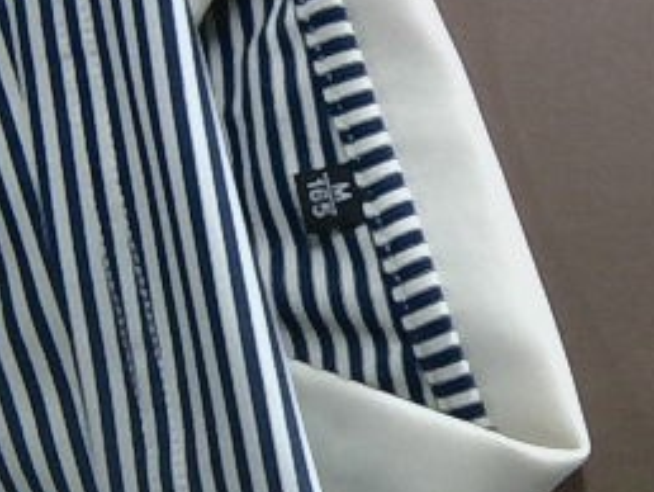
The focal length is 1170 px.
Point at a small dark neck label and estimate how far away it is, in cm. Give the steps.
Position in the image: (330, 204)
Edges: (320, 167), (336, 228)
Size in pixels = √((336 - 320)² + (228 - 167)²) = 63 px
Real size ≈ 1.4 cm
Depth = focal length × real size / size in pixels = 1170 × 1.4 / 63 = 26.0 cm
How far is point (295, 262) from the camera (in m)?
0.261
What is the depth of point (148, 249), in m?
0.256
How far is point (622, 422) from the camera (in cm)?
25.4
